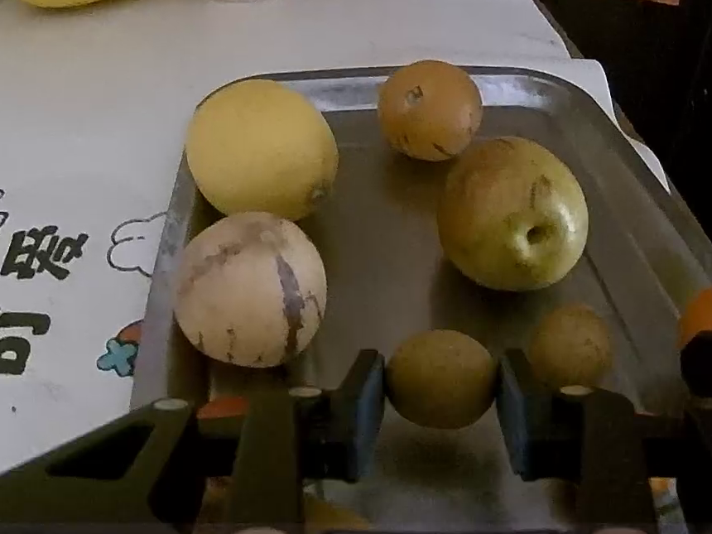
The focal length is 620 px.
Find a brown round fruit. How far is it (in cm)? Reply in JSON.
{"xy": [429, 109], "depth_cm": 26.3}
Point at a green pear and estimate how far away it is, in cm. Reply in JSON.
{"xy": [512, 213], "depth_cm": 18.7}
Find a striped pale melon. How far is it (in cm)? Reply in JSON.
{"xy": [251, 289], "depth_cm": 16.3}
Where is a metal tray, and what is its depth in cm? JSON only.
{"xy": [634, 171], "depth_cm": 26.8}
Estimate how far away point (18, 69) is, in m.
0.325
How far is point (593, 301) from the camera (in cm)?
22.2
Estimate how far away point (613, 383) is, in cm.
19.2
